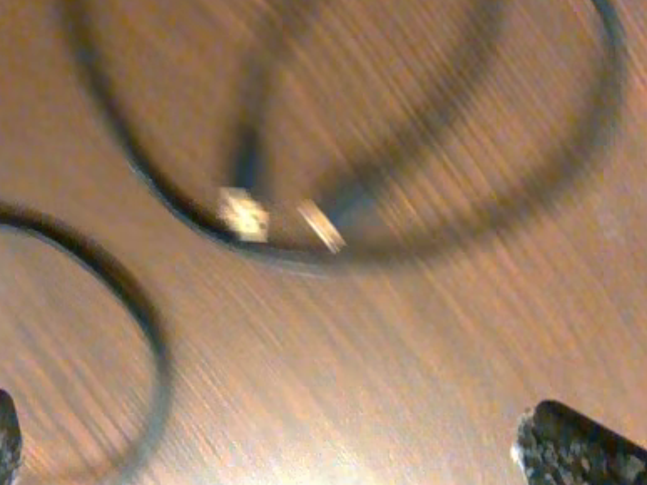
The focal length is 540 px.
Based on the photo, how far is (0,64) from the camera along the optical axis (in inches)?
8.01

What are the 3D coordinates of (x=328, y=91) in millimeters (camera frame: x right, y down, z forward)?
(2, -61, 217)

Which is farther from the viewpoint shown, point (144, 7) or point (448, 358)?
point (448, 358)

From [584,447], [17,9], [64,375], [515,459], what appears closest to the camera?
[584,447]

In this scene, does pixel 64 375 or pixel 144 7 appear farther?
pixel 64 375

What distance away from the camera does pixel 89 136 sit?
21.1 centimetres

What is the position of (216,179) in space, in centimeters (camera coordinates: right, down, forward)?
(-4.4, -2.6, 21.9)

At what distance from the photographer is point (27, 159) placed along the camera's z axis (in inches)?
8.28

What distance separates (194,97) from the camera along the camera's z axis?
21.3cm

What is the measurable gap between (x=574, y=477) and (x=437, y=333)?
0.499ft

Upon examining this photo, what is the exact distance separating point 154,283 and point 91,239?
0.032 m

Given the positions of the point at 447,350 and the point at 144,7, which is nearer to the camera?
the point at 144,7

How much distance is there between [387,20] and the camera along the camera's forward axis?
215 mm

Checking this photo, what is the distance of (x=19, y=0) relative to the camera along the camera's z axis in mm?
200

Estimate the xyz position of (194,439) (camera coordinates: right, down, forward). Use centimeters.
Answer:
(-5.7, 8.6, 23.6)

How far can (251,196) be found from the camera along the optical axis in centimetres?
22.1

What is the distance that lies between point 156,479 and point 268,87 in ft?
0.580

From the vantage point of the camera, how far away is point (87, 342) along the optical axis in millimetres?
225

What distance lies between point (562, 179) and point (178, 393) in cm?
18.6

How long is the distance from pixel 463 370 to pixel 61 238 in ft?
0.592

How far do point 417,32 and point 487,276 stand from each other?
0.105 meters

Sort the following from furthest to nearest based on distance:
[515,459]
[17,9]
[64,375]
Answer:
[515,459] > [64,375] > [17,9]

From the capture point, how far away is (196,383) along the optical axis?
0.762 ft
